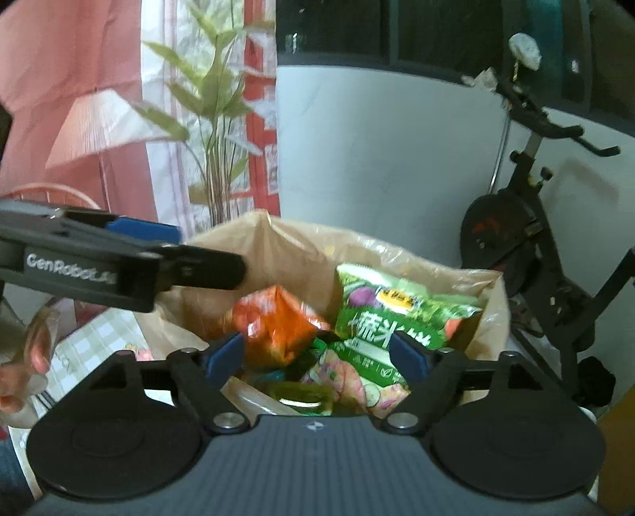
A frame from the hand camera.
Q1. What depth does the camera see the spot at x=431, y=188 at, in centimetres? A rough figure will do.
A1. Estimated at 126 centimetres.

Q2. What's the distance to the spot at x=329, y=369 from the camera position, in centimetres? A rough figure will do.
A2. Approximately 24 centimetres.

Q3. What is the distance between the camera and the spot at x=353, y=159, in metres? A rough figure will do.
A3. 1.13 metres from the camera.

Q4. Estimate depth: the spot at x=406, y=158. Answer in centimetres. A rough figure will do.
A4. 117 centimetres or so.

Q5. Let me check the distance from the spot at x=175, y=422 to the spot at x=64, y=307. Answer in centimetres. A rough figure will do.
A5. Roughly 63 centimetres.

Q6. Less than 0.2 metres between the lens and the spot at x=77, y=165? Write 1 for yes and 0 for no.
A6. 0

